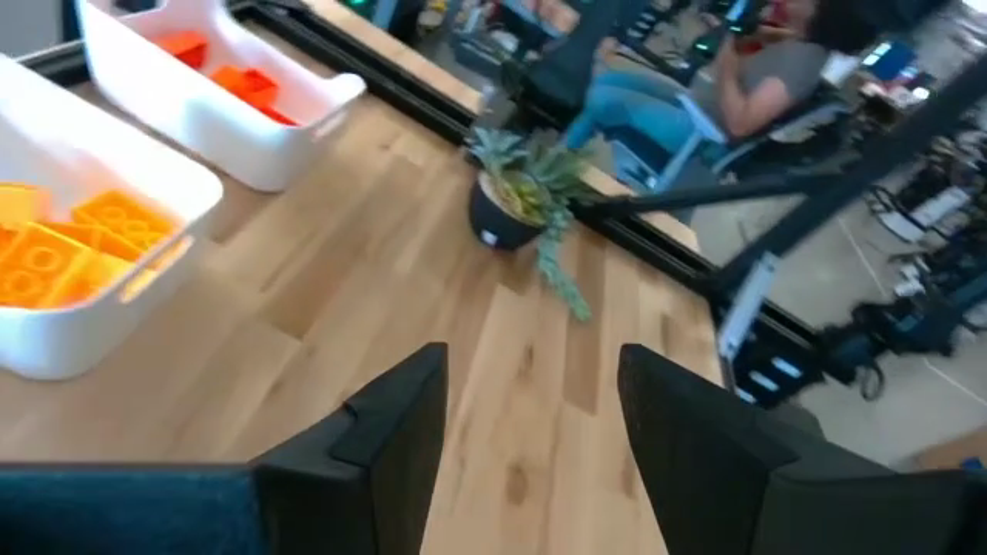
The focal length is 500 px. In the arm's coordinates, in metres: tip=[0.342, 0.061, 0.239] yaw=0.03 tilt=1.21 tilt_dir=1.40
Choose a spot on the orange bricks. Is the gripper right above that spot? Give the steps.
Orange bricks: at (64, 253)
Where the gripper would land: below the image
Offset right in the image ≈ -0.187 m
Offset up in the image ≈ 0.151 m
Image right, in the arm's axes = (cos(yaw), sin(yaw)) = (cos(0.03), sin(0.03)) = (1.000, 0.030)
Image up, in the arm's axes = (-sin(yaw), cos(yaw)) = (-0.030, 1.000)
Move = offset right × image right + offset up × image up = -0.187 × (1.000, 0.030) + 0.151 × (-0.030, 1.000) = (-0.192, 0.145) m
Target = tip + move = (0.342, 0.061) + (-0.192, 0.145) = (0.150, 0.206) m
Length of the move = √((-0.192)² + 0.145²) = 0.241 m
Lined up (within 0.02 m)? 0.241 ≥ 0.02, so no
